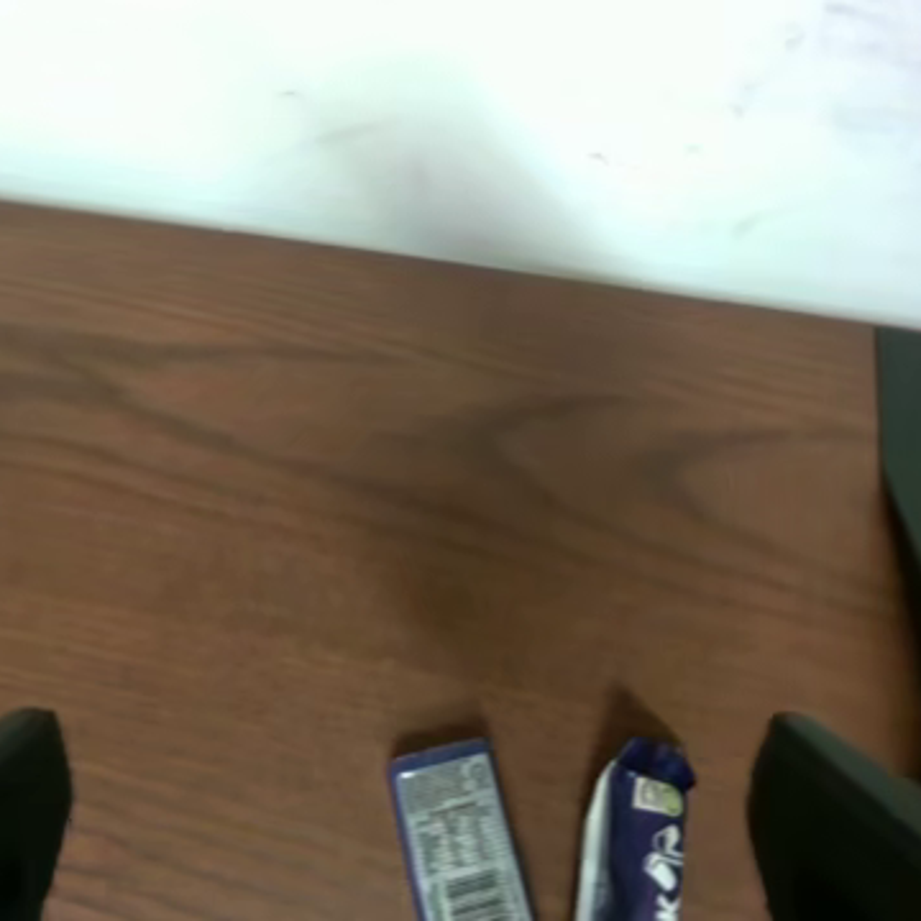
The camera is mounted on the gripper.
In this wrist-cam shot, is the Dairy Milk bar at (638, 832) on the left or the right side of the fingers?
right

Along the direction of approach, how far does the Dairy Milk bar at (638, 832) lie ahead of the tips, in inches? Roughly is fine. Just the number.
5

